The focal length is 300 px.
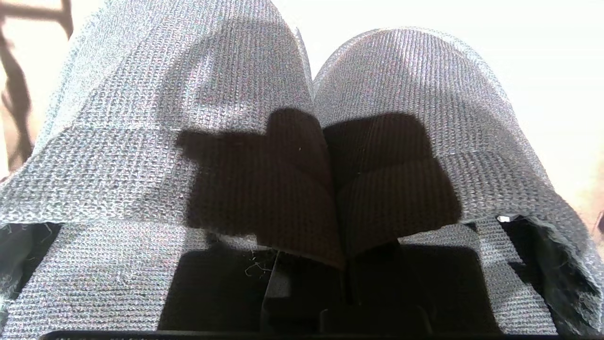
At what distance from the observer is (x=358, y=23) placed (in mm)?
411

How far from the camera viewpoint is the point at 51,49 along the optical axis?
1.405ft

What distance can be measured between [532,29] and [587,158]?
0.724ft

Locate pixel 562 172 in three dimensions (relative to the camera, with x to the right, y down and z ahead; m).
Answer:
(0.408, 0.004, 0.470)

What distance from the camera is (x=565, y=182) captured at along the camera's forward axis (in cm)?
47.5

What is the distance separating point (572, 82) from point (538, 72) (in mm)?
53

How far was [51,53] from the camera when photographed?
43.0 cm

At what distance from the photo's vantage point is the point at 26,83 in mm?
443

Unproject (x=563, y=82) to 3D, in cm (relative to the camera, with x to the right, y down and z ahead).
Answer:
(37.4, -12.5, 43.0)

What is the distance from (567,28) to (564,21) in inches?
0.44

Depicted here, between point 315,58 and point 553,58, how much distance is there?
1.096 ft

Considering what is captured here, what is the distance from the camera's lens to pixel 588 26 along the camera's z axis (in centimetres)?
40.9

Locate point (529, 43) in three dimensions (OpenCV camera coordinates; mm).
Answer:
(315, -175, 416)

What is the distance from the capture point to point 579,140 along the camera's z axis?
45.4cm

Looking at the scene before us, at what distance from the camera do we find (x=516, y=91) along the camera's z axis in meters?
0.434

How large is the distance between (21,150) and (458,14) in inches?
26.64

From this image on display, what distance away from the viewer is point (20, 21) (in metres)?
0.419

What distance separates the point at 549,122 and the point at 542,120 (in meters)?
0.012
